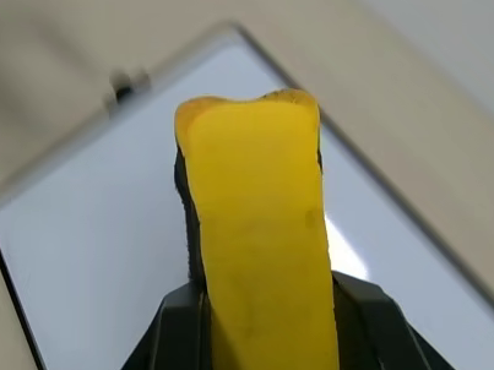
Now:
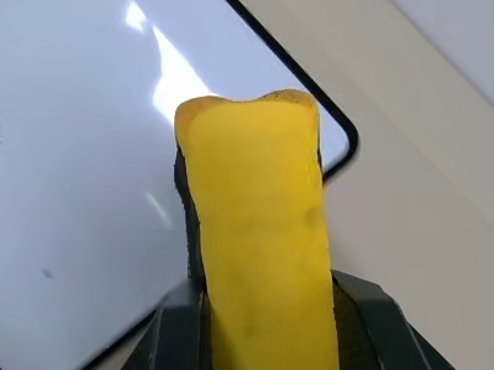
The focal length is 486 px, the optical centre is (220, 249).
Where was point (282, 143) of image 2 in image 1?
moved
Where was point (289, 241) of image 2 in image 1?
moved
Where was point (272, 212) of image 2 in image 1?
moved
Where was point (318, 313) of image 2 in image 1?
moved
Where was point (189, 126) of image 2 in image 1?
moved
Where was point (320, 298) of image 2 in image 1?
moved
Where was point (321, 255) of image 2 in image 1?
moved
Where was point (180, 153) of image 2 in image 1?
on the gripper
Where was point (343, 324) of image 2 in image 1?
on the gripper
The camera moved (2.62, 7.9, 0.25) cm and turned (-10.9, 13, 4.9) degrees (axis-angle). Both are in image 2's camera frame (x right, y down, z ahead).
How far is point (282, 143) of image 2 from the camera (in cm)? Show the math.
Same point in image 1: it moved, so can't triangulate
Estimated depth: about 8.8 cm
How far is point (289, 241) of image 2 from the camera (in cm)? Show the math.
Same point in image 1: it moved, so can't triangulate
Estimated depth: about 8.6 cm
